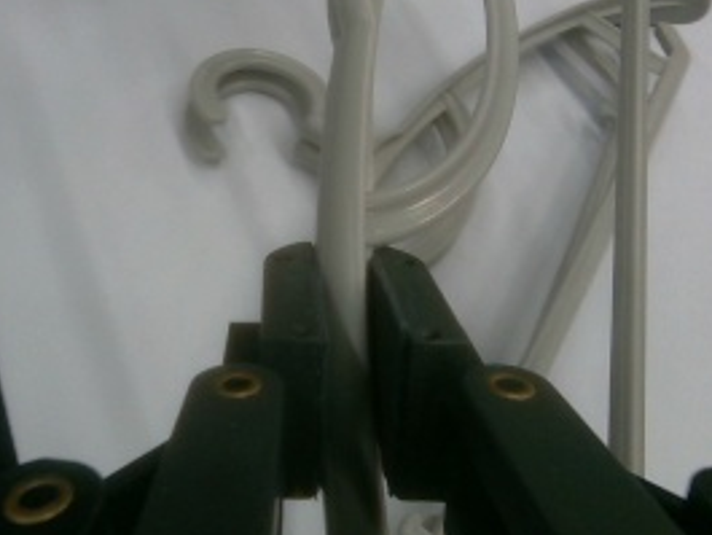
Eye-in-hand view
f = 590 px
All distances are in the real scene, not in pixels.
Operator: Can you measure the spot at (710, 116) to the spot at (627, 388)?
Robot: That's roughly 18.6 cm.
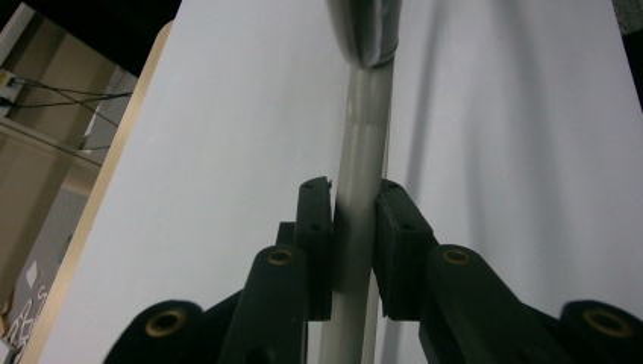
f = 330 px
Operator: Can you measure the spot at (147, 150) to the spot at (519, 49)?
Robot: That's roughly 39.0 cm.
